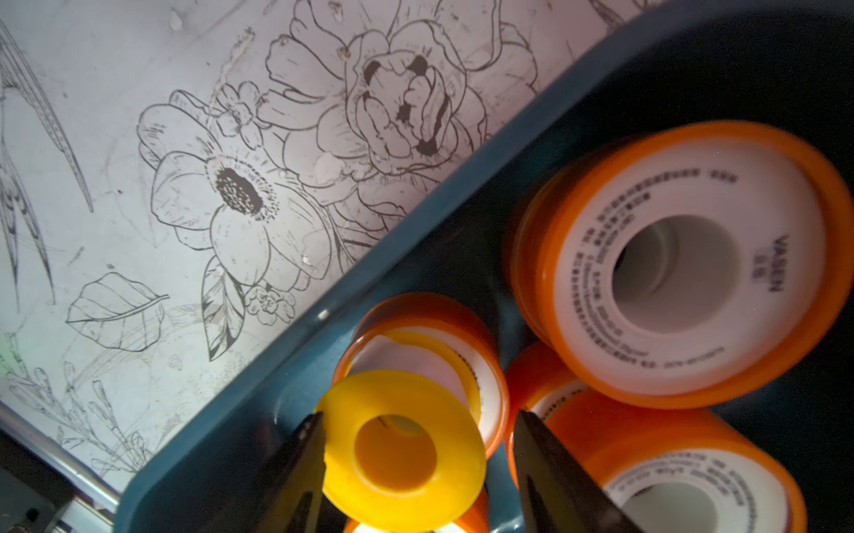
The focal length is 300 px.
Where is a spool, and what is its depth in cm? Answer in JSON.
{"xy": [680, 269], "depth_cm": 9.1}
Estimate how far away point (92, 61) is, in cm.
12.5
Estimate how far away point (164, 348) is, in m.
0.151
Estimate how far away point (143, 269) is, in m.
0.143
